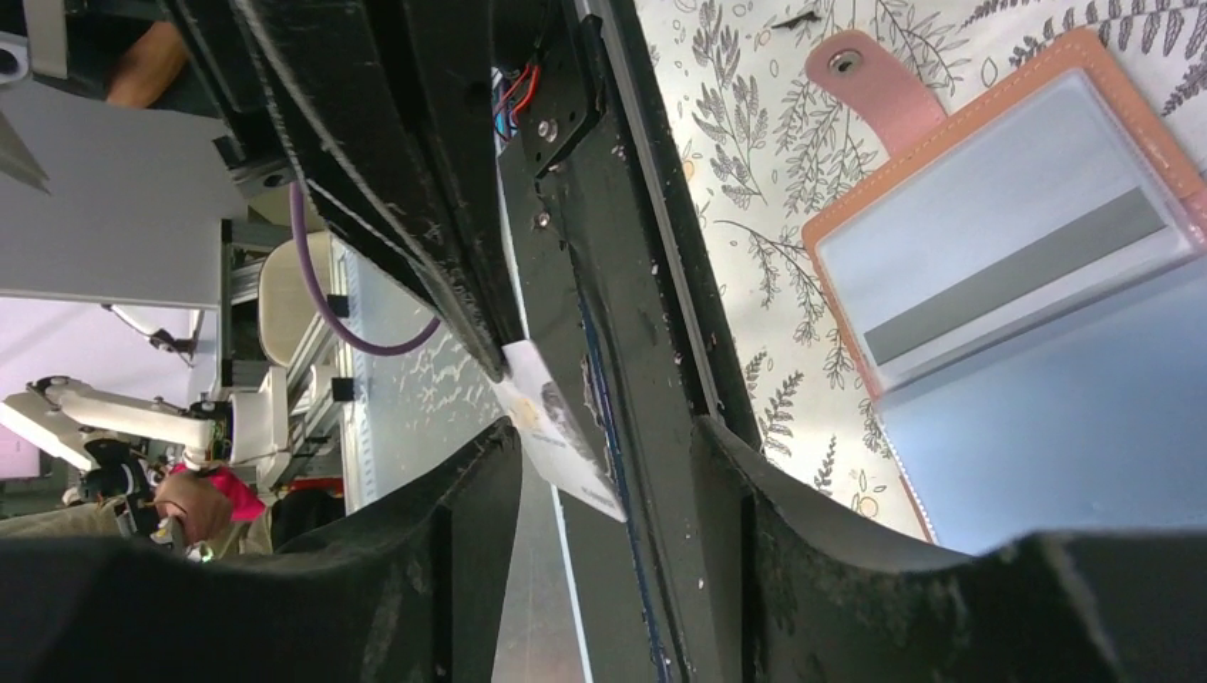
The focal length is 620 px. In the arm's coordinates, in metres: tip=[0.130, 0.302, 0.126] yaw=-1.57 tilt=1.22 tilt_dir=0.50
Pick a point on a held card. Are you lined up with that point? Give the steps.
Held card: pixel (562, 427)
Where the gripper would land if lowered straight down: (871, 418)
Gap right in the picture ≈ -0.025 m
Gap up in the picture ≈ -0.001 m
Picture right, in the arm's axes = (cos(yaw), sin(yaw)) = (cos(-1.57), sin(-1.57)) = (0.001, -1.000)
Picture up, in the arm's axes = (-sin(yaw), cos(yaw)) = (1.000, 0.001)
Move = gap right · picture right + gap up · picture up = -0.025 · (0.001, -1.000) + (-0.001) · (1.000, 0.001) = (-0.001, 0.025) m
New position = tip + move = (0.130, 0.302) + (-0.001, 0.025) = (0.129, 0.327) m
Length of the move = √((-0.001)² + 0.025²) = 0.025 m
Lined up (within 0.02 m)? 0.025 ≥ 0.02, so no
